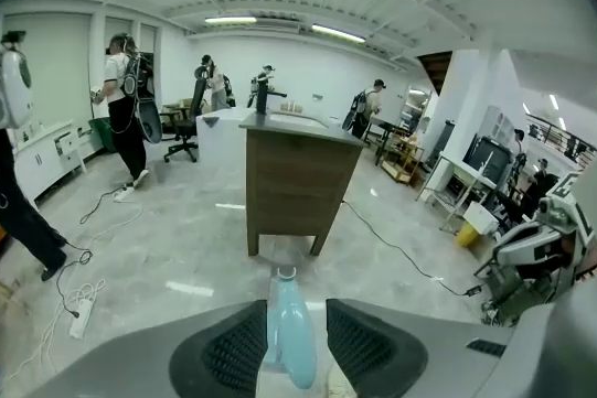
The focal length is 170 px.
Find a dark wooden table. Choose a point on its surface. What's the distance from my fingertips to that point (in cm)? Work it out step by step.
Where the fingertips would meet: at (307, 297), depth ≈ 11.0 cm
Dark wooden table: at (297, 176), depth ≈ 69.6 cm
Forward = object depth - fingertip depth = 69.6 - 11.0 = 58.6 cm
Right of the fingertips ≈ -0.2 cm
Down from the fingertips ≈ -24.3 cm
Straight-line distance = √(forward² + right² + down²) = √(58.6² + (-0.2)² + (-24.3)²) = 63.4 cm
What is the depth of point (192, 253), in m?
0.93
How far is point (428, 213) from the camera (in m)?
1.94
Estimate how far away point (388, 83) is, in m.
3.72
